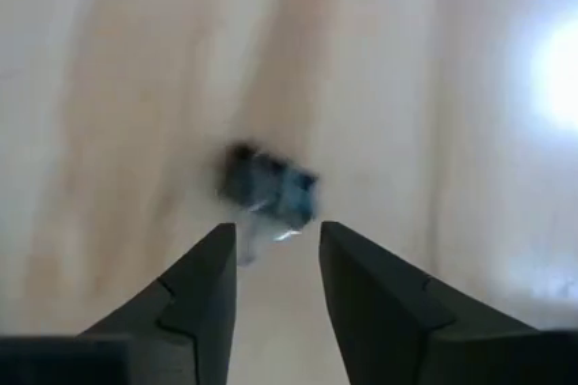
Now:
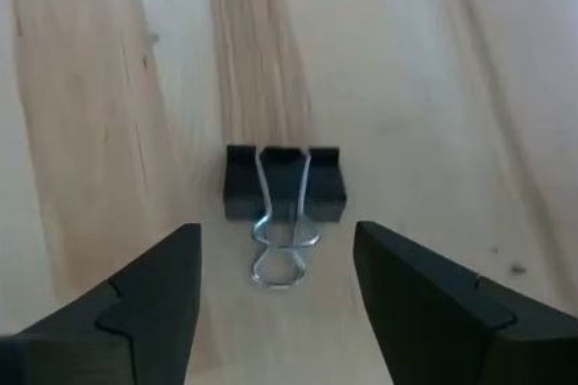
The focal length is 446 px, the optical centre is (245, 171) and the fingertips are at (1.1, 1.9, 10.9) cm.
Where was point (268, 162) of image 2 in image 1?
[261, 166]
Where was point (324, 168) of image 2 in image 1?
[305, 187]
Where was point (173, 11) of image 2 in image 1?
[243, 7]
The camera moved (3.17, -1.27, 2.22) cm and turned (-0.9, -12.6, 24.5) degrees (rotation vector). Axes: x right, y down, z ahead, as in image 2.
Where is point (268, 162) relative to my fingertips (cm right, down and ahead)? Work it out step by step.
In image 1: (261, 166)
Lens distortion: small
With the camera's turn undone = (261, 166) rotated by (0.9, 12.6, -24.5) degrees = (353, 131)
Disparity in x = 353 − 268 = 85 px
Pixels from centre = 353 − 245 = 108 px
Depth = (focal length × move right − pixels from centre × move ahead) ÷ disparity = (446 × 3.17 − 108 × 2.22) ÷ 85 = (1413.82 − 239.76) ÷ 85 = 1174.06 ÷ 85 = 13.8 cm
Right of the camera = (x − centre x) × depth ÷ focal length = (268 − 245) × 13.8 ÷ 446 = 0.7 cm
Down from the camera = (y − centre y) × depth ÷ focal length = (162 − 171) × 13.8 ÷ 446 = -0.3 cm
From the fingertips = (right, down, depth) − fingertips = (0.7, -0.3, 13.8) − (1.1, 1.9, 10.9) = (-0.4, -2.2, 2.9) cm
Would the fingertips close on that exact spot? no
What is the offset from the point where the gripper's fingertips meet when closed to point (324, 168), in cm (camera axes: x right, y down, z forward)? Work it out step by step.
In image 1: (305, 187)
Lens distortion: small
With the camera's turn undone = (305, 187) rotated by (0.9, 12.6, -24.5) degrees = (406, 132)
Disparity in x = 406 − 324 = 82 px
Pixels from centre = 406 − 245 = 161 px
Depth = (focal length × move right − pixels from centre × move ahead) ÷ disparity = (446 × 3.17 − 161 × 2.22) ÷ 82 = (1413.82 − 357.42) ÷ 82 = 1056.4 ÷ 82 = 12.9 cm
Right of the camera = (x − centre x) × depth ÷ focal length = (324 − 245) × 12.9 ÷ 446 = 2.3 cm
Down from the camera = (y − centre y) × depth ÷ focal length = (168 − 171) × 12.9 ÷ 446 = -0.1 cm
From the fingertips = (right, down, depth) − fingertips = (2.3, -0.1, 12.9) − (1.1, 1.9, 10.9) = (1.2, -2.0, 2.0) cm
Would the fingertips close on that exact spot? no
